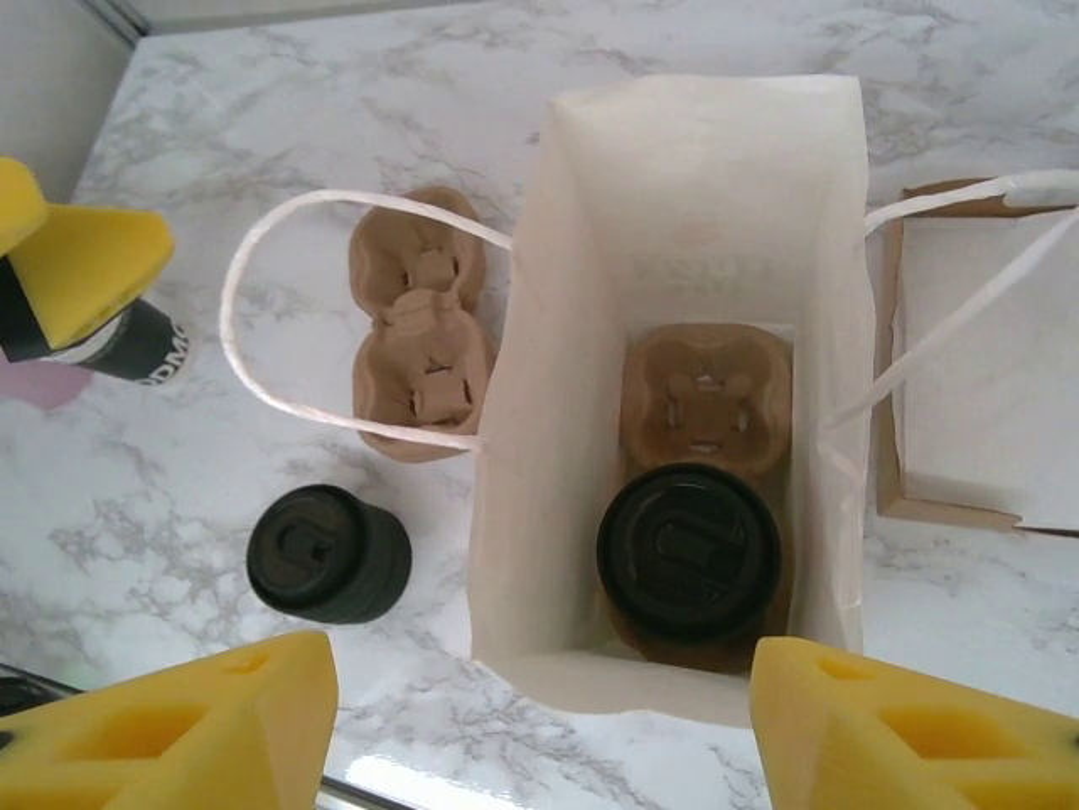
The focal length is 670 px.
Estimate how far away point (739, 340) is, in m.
0.428
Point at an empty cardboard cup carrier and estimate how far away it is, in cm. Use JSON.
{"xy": [417, 329], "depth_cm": 48.5}
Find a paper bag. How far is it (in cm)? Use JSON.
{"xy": [675, 188], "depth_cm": 29.7}
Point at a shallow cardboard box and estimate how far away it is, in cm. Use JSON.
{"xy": [970, 390], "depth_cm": 40.2}
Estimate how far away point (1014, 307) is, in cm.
40.8
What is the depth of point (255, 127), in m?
0.700
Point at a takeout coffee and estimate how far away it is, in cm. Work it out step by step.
Position in the image: (688, 552)
Edges: (597, 555), (779, 555)
Size in pixels = 779 - 597 = 182 px
Physical size ≈ 8.7 cm
Depth = focal length × physical size / size in pixels = 670 × 8.7 / 182 = 32.0 cm
